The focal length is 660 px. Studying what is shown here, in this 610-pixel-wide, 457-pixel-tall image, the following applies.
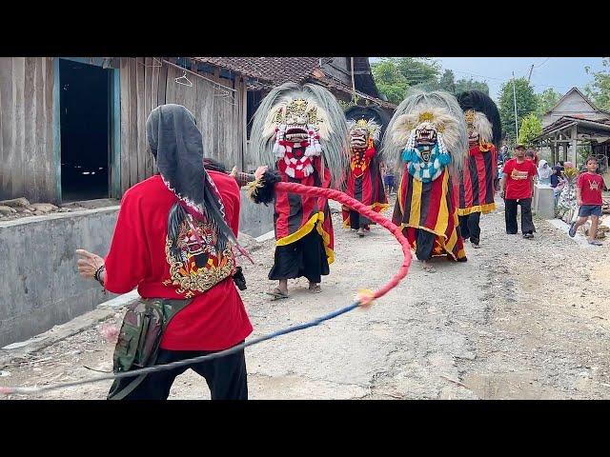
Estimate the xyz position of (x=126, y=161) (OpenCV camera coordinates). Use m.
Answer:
(-2.31, -0.87, 8.51)

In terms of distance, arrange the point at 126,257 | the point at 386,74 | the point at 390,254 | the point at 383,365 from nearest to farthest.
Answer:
the point at 126,257, the point at 383,365, the point at 390,254, the point at 386,74

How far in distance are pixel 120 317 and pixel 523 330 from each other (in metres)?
3.61

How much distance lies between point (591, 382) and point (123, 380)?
3.17 meters

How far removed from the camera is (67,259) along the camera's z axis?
5875 millimetres

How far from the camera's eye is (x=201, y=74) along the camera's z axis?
10227 mm

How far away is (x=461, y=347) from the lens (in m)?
5.04

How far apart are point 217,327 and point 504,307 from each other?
4.22 m

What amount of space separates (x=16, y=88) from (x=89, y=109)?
18.3 feet

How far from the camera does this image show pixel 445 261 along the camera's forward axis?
27.1 ft

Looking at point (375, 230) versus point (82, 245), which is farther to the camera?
point (375, 230)

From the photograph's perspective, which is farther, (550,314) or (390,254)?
(390,254)

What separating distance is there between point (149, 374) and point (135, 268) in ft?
1.45

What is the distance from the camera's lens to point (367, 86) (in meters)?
23.6

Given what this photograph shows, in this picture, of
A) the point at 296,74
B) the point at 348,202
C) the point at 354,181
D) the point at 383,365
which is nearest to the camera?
the point at 348,202

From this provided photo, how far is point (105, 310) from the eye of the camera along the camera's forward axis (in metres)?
6.21

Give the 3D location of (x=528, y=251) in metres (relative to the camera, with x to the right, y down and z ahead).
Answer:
(3.21, 0.33, 9.43)

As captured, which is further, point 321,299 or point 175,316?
point 321,299

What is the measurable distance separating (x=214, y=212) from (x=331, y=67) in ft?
60.2

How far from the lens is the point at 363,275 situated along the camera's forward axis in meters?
7.69

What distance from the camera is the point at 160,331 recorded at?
2674mm

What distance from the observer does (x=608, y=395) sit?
4184 mm

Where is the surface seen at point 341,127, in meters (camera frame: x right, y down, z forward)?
(0.38, -1.06, 6.88)
